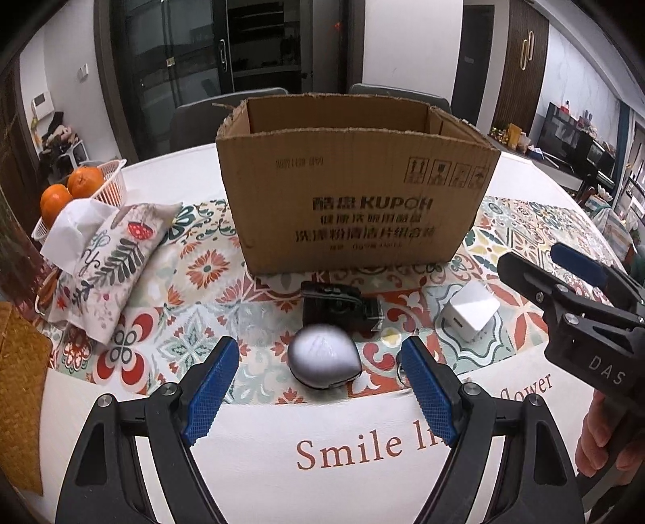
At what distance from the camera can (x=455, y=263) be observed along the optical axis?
10.50 inches

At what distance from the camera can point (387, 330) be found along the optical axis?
21.5 centimetres

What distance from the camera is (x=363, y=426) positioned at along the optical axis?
0.16 m

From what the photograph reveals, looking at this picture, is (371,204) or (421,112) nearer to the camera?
(371,204)

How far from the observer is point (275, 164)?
0.510 feet

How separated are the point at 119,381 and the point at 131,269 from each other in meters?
0.13

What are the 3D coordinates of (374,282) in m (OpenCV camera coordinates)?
(0.056, 0.009, 0.249)

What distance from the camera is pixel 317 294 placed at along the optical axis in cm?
18.4

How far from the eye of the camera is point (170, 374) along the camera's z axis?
183 mm

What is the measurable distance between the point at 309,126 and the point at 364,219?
0.494 ft

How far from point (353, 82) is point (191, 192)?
3.919ft

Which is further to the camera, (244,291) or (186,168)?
(186,168)

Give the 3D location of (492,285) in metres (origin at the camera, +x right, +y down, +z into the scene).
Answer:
(0.207, 0.014, 0.244)

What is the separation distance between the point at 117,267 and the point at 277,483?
0.26 m

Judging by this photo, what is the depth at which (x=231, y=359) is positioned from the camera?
10.5 cm

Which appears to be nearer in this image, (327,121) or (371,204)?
(371,204)

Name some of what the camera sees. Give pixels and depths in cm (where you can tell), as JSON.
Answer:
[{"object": "white charger", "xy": [470, 316], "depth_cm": 19.6}, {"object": "open cardboard box", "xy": [355, 193], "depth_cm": 18.1}, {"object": "woven mat", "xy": [20, 395]}, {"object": "floral cover", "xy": [101, 258]}]

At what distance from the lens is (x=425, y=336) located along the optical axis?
8.26 inches
